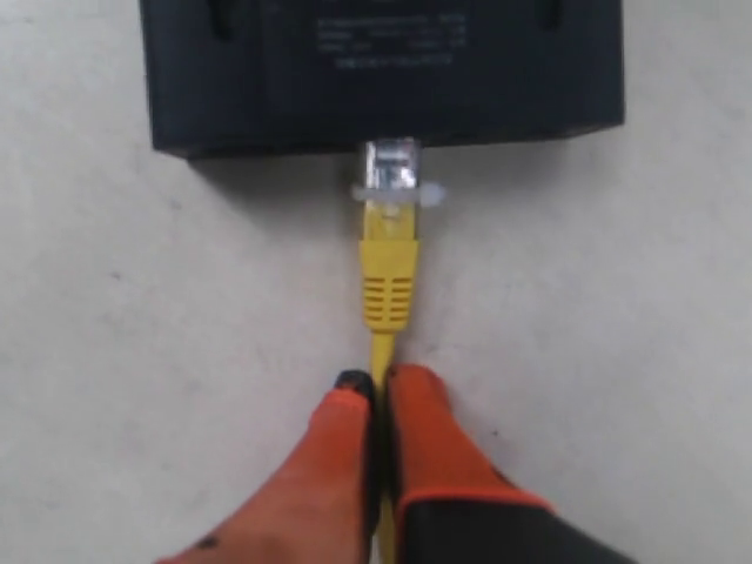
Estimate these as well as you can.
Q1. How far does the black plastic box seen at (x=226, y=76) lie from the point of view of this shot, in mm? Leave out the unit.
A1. 96

